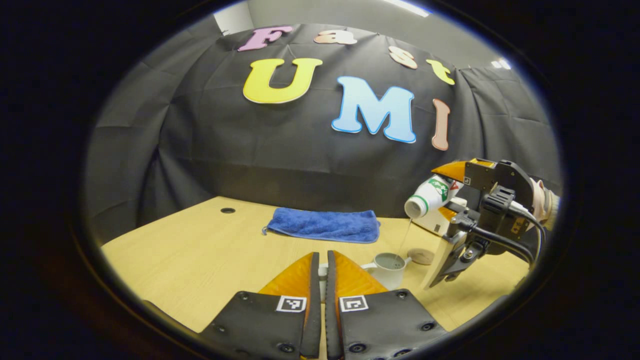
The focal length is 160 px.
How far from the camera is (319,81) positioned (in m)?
0.584

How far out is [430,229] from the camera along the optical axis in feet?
1.580

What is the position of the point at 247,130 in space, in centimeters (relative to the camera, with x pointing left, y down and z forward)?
(29.5, -24.1, 56.4)

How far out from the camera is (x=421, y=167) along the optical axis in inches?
24.30

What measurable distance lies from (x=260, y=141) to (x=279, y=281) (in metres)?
0.602

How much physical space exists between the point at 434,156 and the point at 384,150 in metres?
0.292

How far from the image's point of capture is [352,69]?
1.916 ft

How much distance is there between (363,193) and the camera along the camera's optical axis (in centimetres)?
62.7

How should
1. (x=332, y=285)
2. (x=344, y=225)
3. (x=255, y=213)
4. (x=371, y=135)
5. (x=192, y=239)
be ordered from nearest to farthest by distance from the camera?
(x=332, y=285)
(x=192, y=239)
(x=344, y=225)
(x=255, y=213)
(x=371, y=135)

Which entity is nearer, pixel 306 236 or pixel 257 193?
pixel 306 236

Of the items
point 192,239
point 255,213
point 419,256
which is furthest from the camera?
point 255,213

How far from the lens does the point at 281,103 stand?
1.865 feet

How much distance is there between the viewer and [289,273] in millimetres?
95

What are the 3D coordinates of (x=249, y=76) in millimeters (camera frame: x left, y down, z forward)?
(316, -540, 501)

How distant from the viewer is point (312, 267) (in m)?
0.103

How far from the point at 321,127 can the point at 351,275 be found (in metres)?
0.600

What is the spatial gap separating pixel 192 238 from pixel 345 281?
384mm

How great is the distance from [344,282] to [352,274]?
12 mm

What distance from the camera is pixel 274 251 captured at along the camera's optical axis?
31.8cm

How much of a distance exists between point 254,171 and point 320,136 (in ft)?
1.020

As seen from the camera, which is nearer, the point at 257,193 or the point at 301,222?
the point at 301,222

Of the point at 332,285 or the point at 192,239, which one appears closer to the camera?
the point at 332,285

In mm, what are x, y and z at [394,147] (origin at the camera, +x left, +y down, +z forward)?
(-316, -169, 606)
